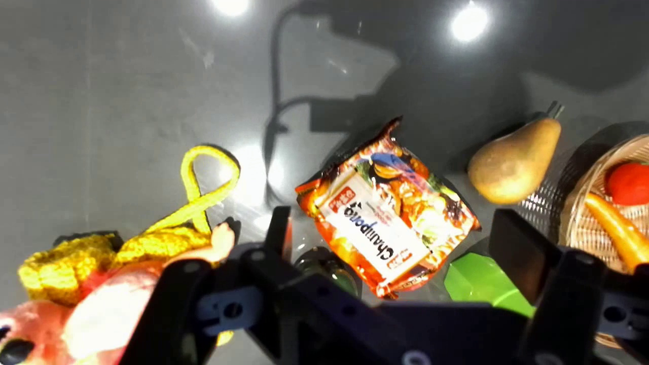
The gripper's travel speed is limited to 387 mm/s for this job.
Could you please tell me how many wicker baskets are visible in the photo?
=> One basket
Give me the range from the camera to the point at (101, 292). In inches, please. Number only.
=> 13
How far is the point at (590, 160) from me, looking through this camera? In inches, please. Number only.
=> 16
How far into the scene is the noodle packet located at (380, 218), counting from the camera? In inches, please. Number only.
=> 15
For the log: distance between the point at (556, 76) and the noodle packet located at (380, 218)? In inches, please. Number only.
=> 10
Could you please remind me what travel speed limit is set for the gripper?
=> The gripper's travel speed limit is 387 mm/s.
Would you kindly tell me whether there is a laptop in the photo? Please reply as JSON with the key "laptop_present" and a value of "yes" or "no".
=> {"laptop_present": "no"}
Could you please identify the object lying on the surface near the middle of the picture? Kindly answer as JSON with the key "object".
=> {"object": "Champong noodle packet"}
